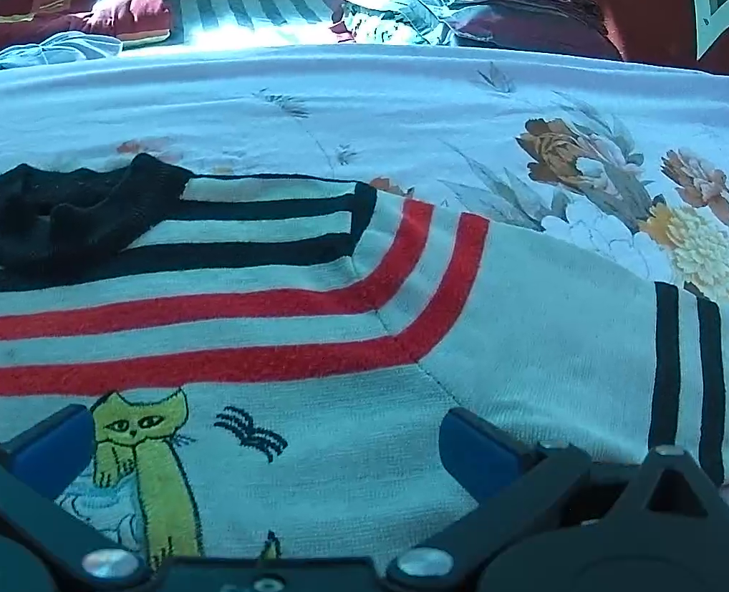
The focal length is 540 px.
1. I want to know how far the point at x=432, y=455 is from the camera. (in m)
About 0.214 m.
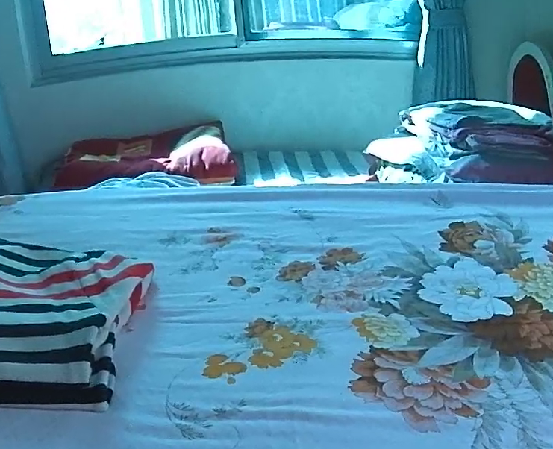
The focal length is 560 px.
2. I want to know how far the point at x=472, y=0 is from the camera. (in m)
About 2.061 m.
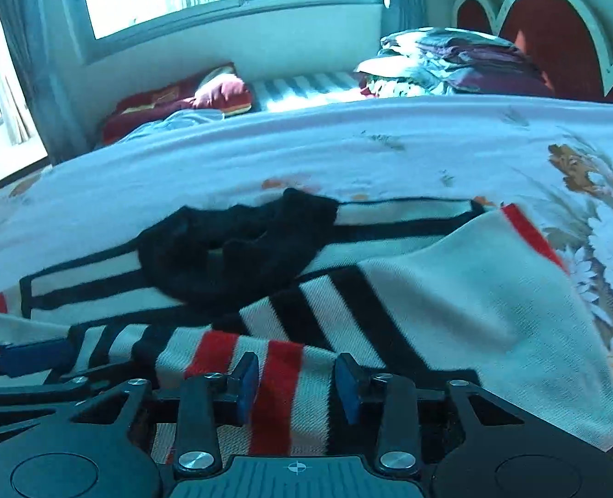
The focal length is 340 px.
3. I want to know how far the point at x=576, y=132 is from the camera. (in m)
About 0.373 m.
